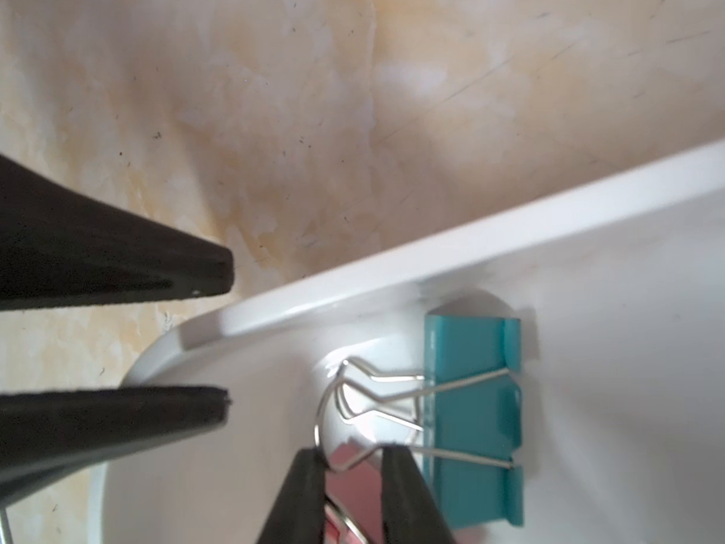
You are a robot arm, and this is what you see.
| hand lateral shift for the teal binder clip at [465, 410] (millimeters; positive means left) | -31 |
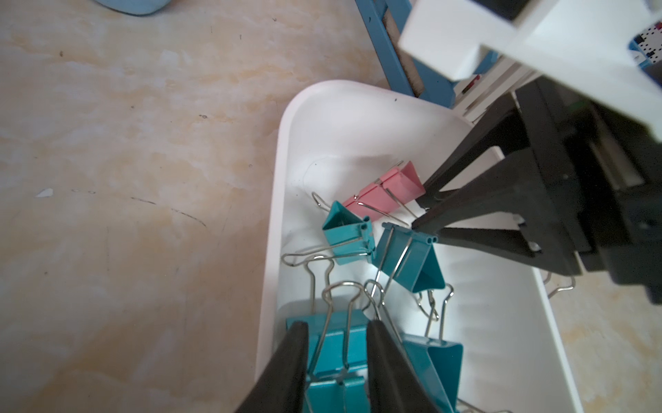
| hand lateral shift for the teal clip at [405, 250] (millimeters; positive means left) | -46 |
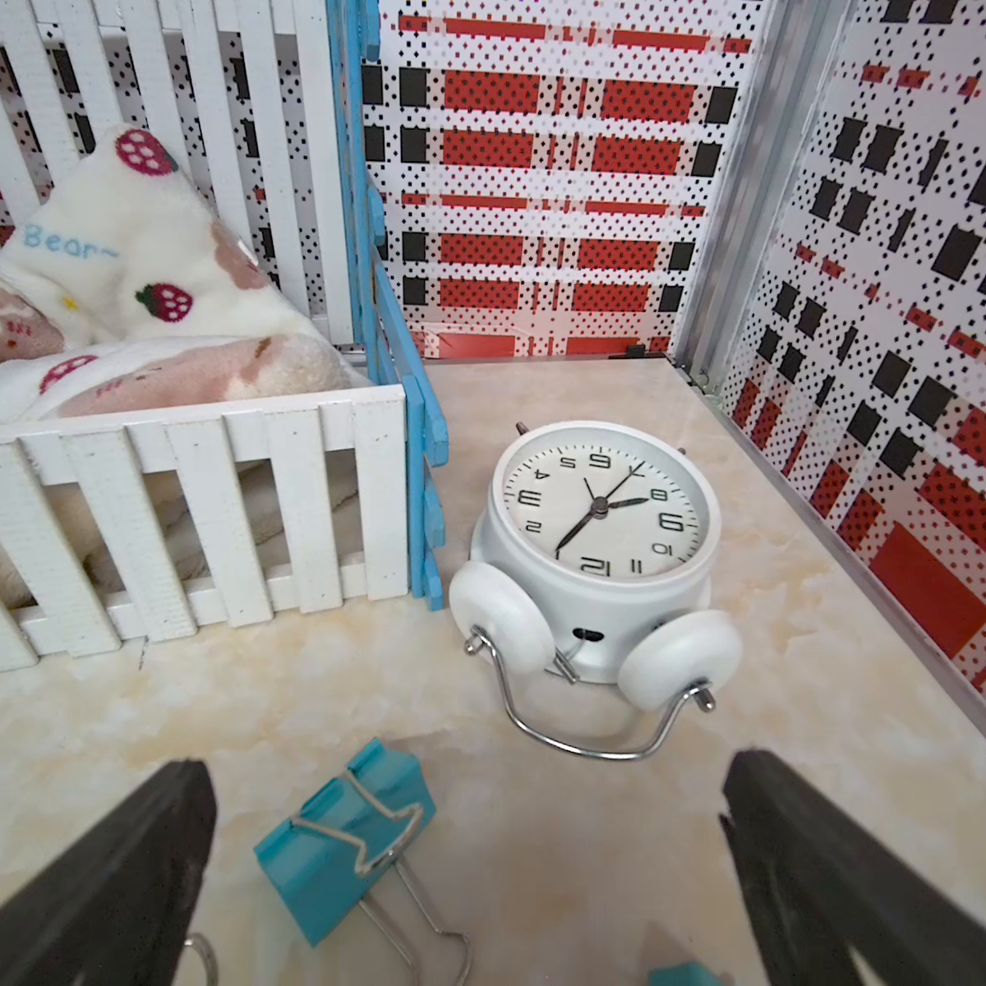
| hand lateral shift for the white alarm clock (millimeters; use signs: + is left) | -44 |
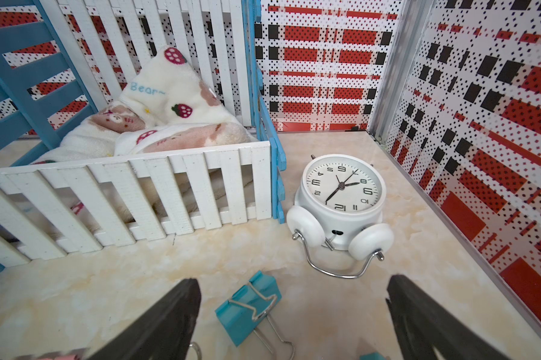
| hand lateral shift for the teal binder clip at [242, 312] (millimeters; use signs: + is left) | +40 |
